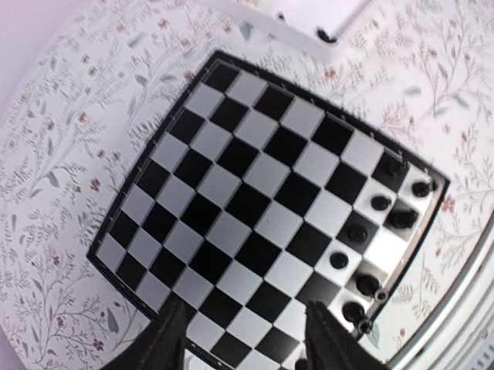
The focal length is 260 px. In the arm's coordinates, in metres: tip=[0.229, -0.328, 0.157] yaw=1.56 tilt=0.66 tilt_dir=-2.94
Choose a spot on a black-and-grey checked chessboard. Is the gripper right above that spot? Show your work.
Black-and-grey checked chessboard: pixel (234, 208)
Spot straight below the gripper: (270, 269)
Error right in the picture ≈ -0.032 m
Error up in the picture ≈ 0.055 m
Picture right, in the arm's axes = (cos(yaw), sin(yaw)) = (cos(1.56), sin(1.56)) = (0.011, 1.000)
Picture up, in the arm's axes = (-sin(yaw), cos(yaw)) = (-1.000, 0.011)
Move = error right × picture right + error up × picture up = -0.032 × (0.011, 1.000) + 0.055 × (-1.000, 0.011) = (-0.055, -0.031) m
Target = tip + move = (0.229, -0.328) + (-0.055, -0.031) = (0.174, -0.359) m
Length of the move = √((-0.055)² + (-0.031)²) = 0.063 m
Lined up (within 0.02 m)? 0.063 ≥ 0.02, so no
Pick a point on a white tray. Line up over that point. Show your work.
White tray: pixel (335, 15)
Spot straight below the gripper: (270, 269)
Error right in the picture ≈ 0.089 m
Error up in the picture ≈ 0.280 m
Picture right, in the arm's axes = (cos(yaw), sin(yaw)) = (cos(1.56), sin(1.56)) = (0.011, 1.000)
Picture up, in the arm's axes = (-sin(yaw), cos(yaw)) = (-1.000, 0.011)
Move = error right × picture right + error up × picture up = 0.089 × (0.011, 1.000) + 0.280 × (-1.000, 0.011) = (-0.279, 0.092) m
Target = tip + move = (0.229, -0.328) + (-0.279, 0.092) = (-0.050, -0.236) m
Length of the move = √((-0.279)² + 0.092²) = 0.294 m
Lined up to begin with (within 0.02 m)? 0.294 ≥ 0.02, so no
